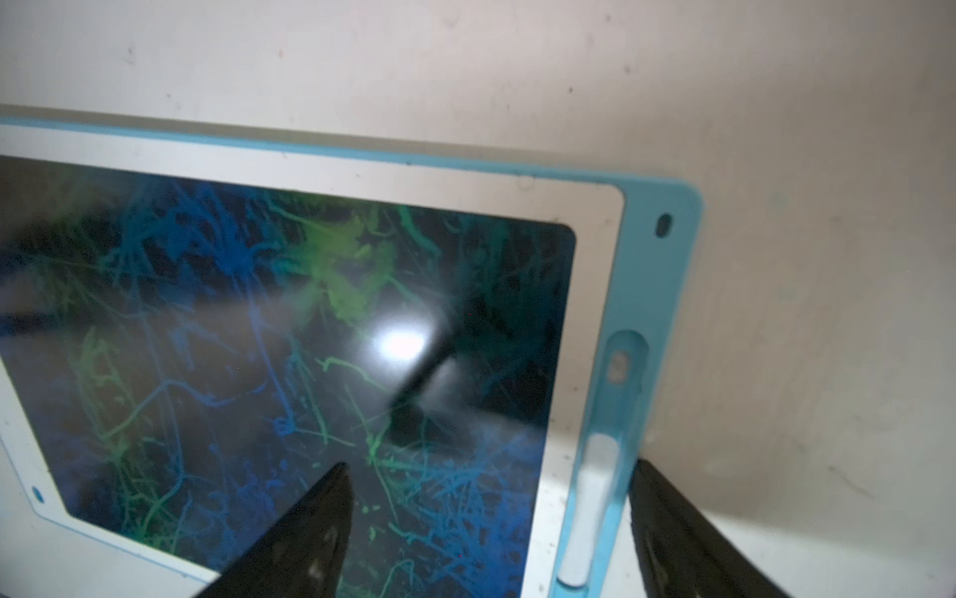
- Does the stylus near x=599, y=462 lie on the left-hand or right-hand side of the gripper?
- Right, that's it.
